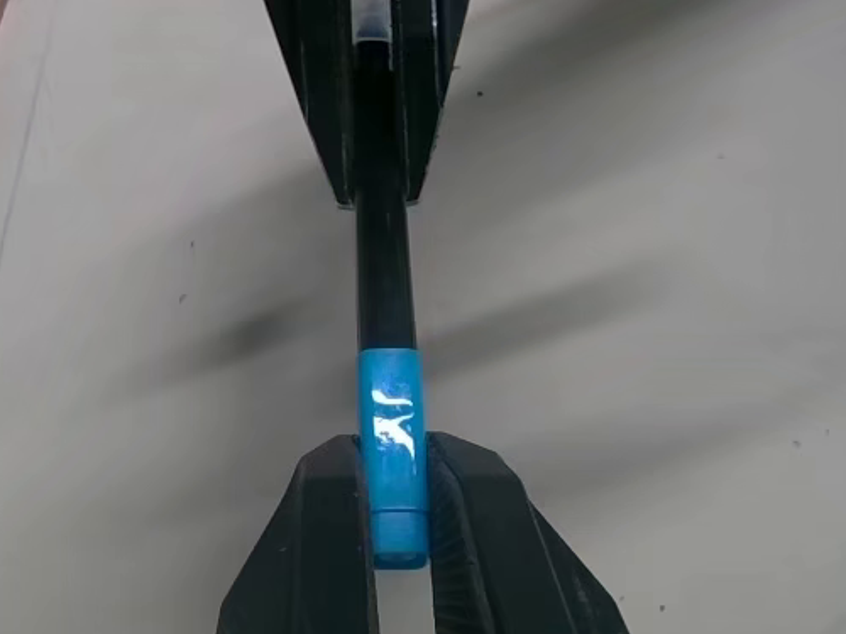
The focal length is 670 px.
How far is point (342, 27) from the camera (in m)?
0.107
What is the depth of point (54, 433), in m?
0.231
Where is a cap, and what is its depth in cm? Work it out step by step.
Pixel: (395, 443)
Endpoints: (390, 348), (396, 569)
Size in pixels = √((396 − 390)² + (569 − 348)²) = 221 px
Real size ≈ 3.2 cm
Distance = focal length × real size ÷ size in pixels = 670 × 3.2 ÷ 221 = 9.7 cm
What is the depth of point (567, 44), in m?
0.219
